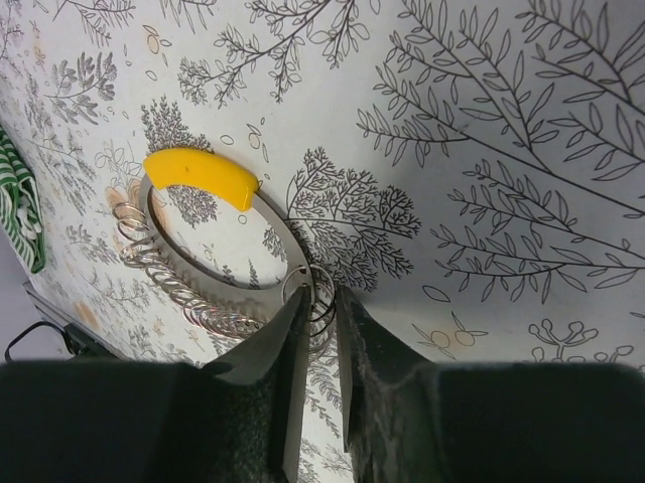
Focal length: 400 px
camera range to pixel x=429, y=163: 107 millimeters
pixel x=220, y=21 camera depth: 133 millimeters
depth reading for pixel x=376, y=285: 139 millimeters
